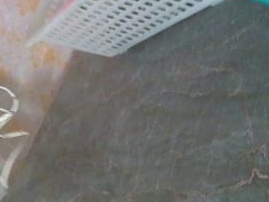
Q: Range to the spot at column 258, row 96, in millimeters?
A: Maybe 257 millimeters.
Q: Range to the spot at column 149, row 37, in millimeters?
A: Maybe 426 millimeters.
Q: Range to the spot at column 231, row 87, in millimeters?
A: Maybe 282 millimeters.
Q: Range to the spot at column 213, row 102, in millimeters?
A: Maybe 291 millimeters.
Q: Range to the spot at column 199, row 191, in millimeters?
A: Maybe 260 millimeters.
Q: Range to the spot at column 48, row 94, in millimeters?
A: Maybe 709 millimeters.
